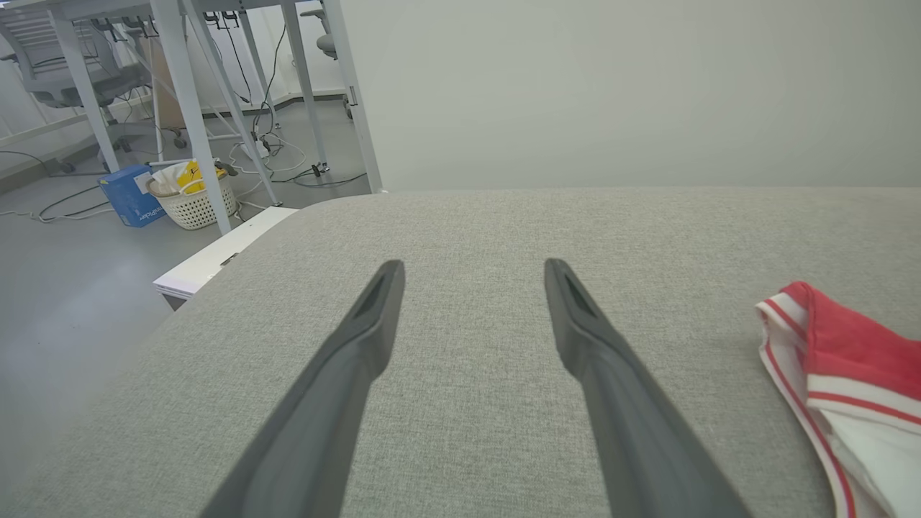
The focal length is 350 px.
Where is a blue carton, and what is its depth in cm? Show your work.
Location: (135, 206)
Edge pixels: (122, 169), (145, 225)
Size in the image = √((145 − 122)² + (225 − 169)²) = 61 px
Actual size ≈ 22.7 cm
Depth = focal length × actual size ÷ size in the image = 350 × 22.7 ÷ 61 = 130.2 cm
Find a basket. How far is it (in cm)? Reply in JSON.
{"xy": [187, 207], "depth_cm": 123.6}
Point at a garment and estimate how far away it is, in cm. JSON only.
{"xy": [842, 365], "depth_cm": 16.6}
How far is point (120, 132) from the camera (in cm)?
224.1
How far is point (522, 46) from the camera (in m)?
0.562
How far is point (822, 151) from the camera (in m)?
0.558
